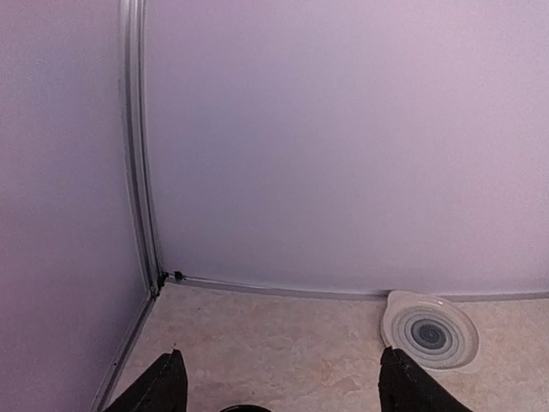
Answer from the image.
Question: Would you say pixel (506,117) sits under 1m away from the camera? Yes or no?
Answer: Yes

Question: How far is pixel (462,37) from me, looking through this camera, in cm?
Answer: Looks like 40.2cm.

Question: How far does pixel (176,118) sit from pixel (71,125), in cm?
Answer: Just about 18.4cm.

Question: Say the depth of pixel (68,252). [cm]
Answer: Pixel (68,252) sits about 35.6cm away.

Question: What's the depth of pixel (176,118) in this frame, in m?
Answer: Pixel (176,118) sits about 0.496m away.

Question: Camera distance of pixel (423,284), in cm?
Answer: I'd say 61.1cm.

